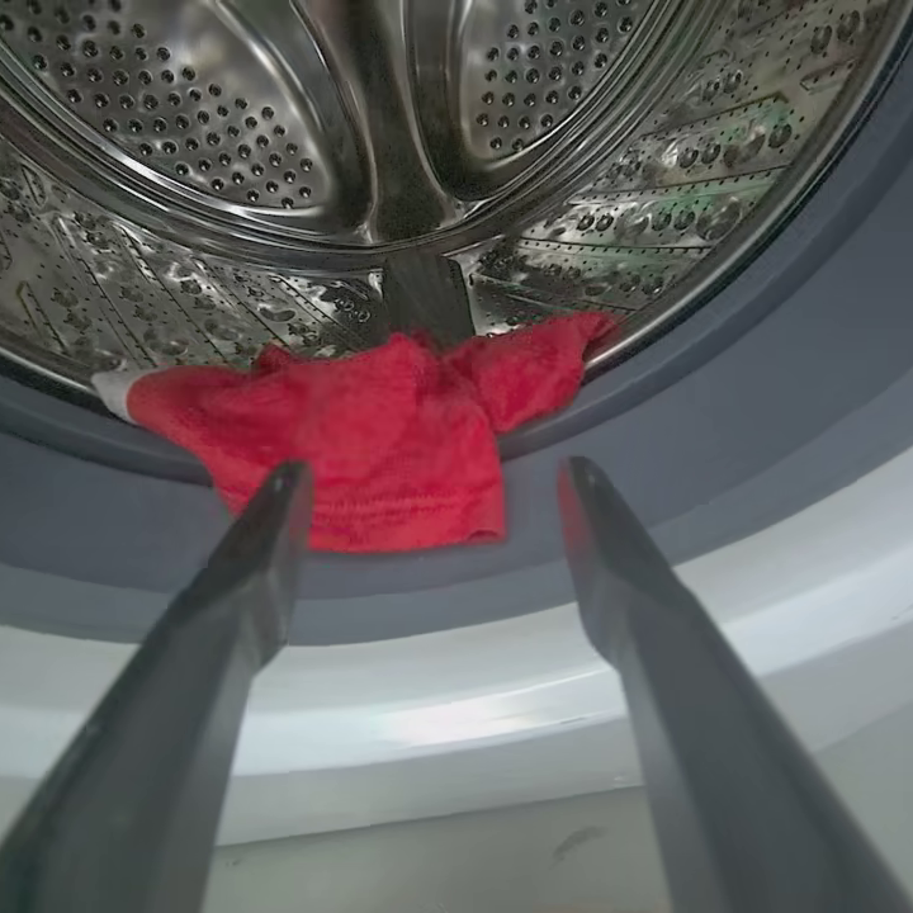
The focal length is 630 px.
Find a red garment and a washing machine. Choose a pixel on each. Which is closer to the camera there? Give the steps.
Red garment: at (392, 416), depth: about 20.6 cm
Washing machine: at (893, 204), depth: about 15.5 cm
Depths: 15.5 < 20.6
Answer: washing machine
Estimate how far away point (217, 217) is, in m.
0.51
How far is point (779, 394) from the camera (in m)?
0.18
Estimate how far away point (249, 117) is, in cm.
46.4
